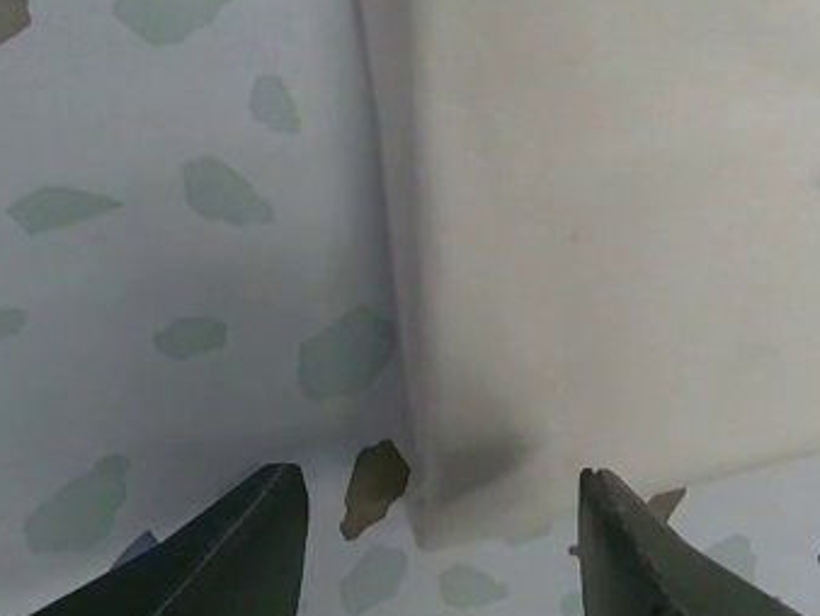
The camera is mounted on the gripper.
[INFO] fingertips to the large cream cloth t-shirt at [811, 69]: 107 millimeters
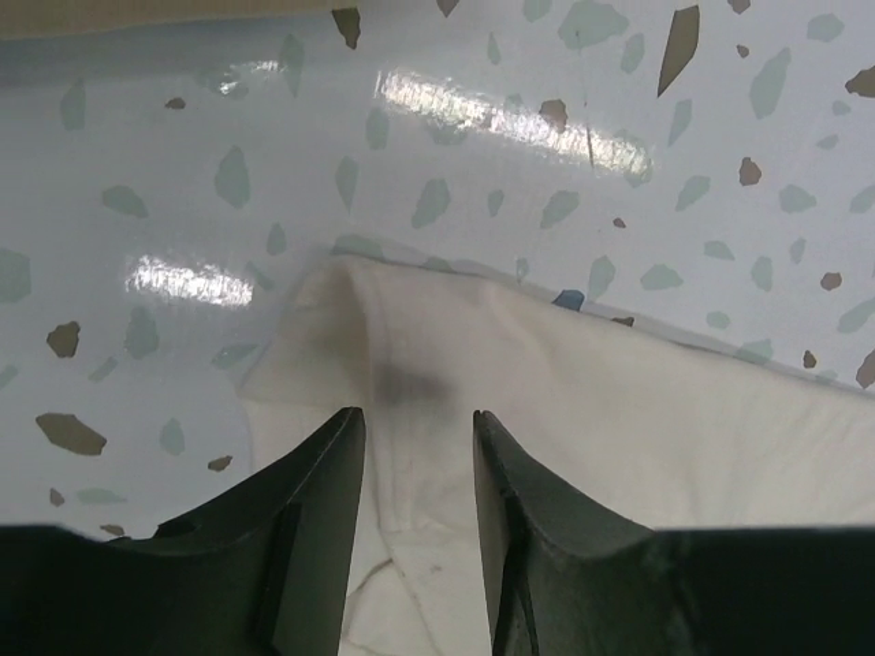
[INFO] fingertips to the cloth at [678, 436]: 134 millimeters
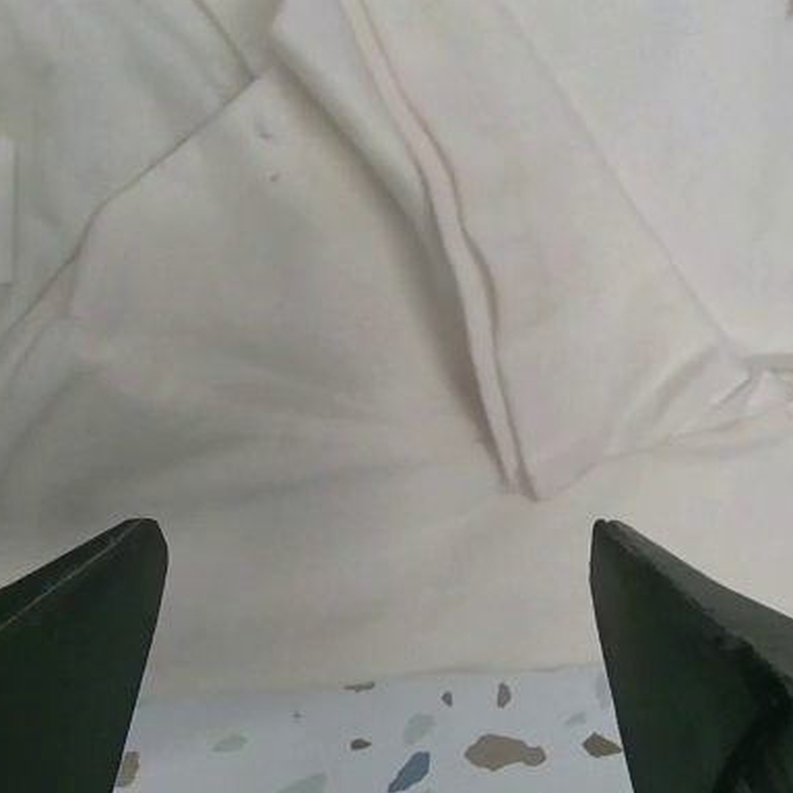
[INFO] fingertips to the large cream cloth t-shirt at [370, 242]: 89 millimeters
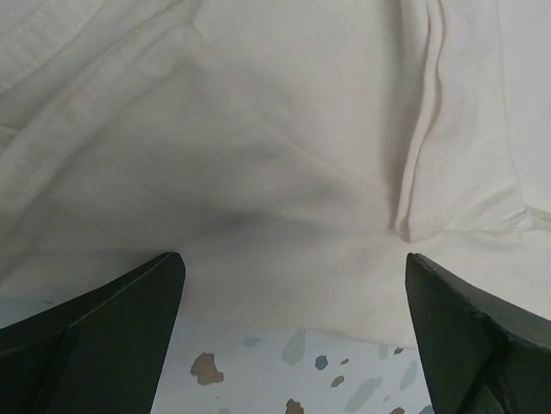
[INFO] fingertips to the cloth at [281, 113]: 55 millimeters
